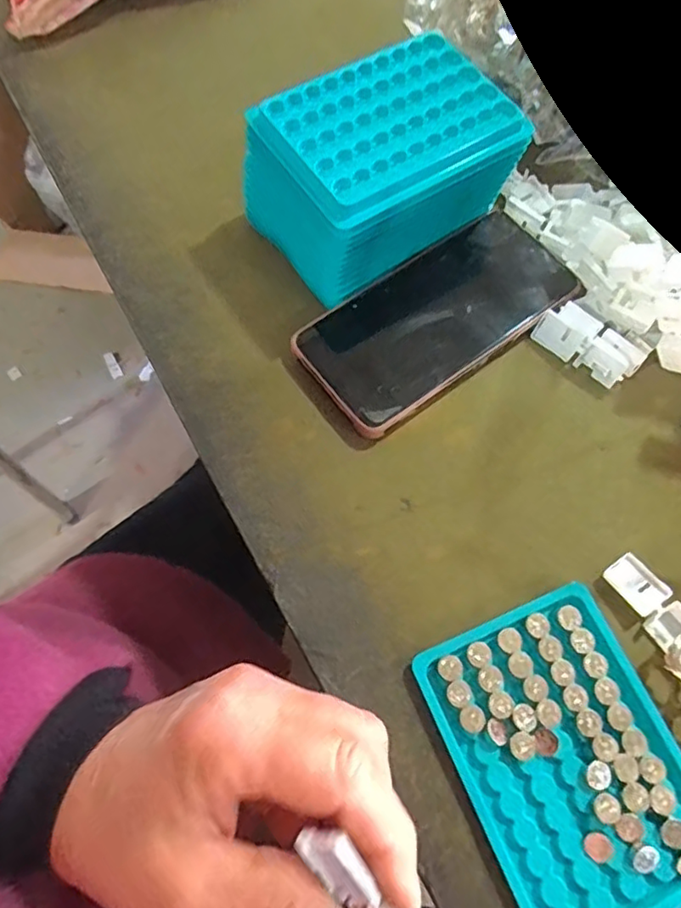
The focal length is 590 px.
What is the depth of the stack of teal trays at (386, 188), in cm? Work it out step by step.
Endpoints: (254, 230), (493, 84)
Actual size: about 16.1 cm
Apparent size = sqrt((493 - 254)^2 + (230 - 84)^2) = 280 px
Distance from the camera = focal length * actual size / apparent size = 590 * 16.1 / 280 = 33.9 cm
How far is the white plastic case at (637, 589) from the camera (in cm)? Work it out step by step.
Endpoints: (614, 562), (660, 608)
Actual size: about 3.3 cm
Apparent size = sqrt((660 - 614)^2 + (608 - 562)^2) = 65 px
Distance from the camera = focal length * actual size / apparent size = 590 * 3.3 / 65 = 30.0 cm
